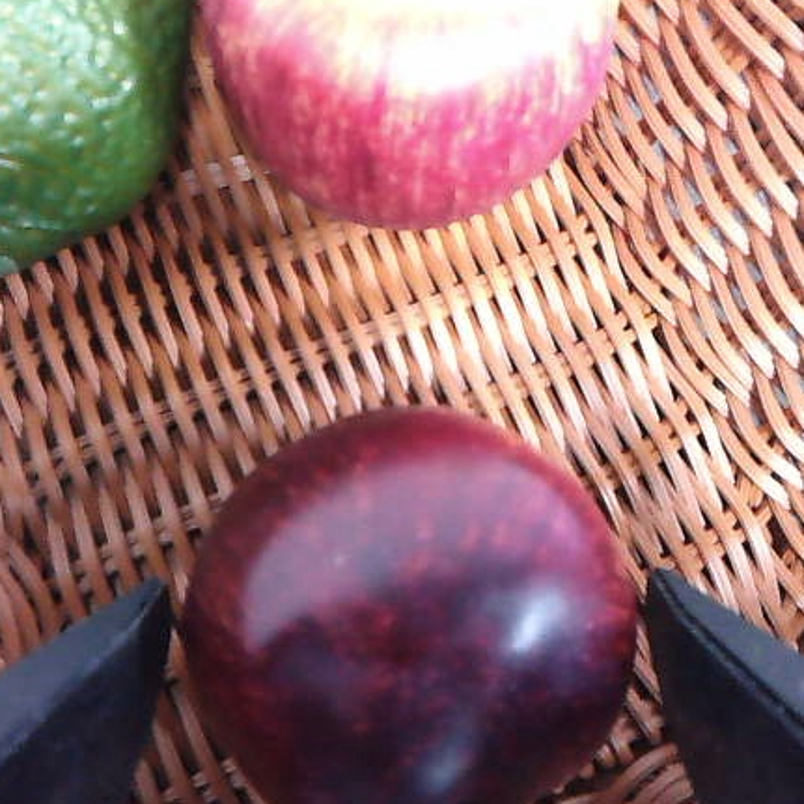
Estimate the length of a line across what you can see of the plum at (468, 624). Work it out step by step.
True span ~ 5.8 cm
Edges: (181, 624), (635, 624)
Span in pixels = 635 - 181 = 454 px
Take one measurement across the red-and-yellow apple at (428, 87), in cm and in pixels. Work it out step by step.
True span ~ 5.8 cm
Edges: (224, 87), (601, 87)
Span in pixels = 601 - 224 = 377 px
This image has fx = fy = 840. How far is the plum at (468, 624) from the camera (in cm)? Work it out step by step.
Distance from the camera = focal length * true span / span in pixels = 840 * 5.8 / 454 = 10.7 cm
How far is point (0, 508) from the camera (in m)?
0.152
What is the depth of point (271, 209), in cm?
17.7
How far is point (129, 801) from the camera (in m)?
0.147
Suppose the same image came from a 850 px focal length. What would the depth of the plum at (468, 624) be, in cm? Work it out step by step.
Distance from the camera = focal length * true span / span in pixels = 850 * 5.8 / 454 = 10.9 cm
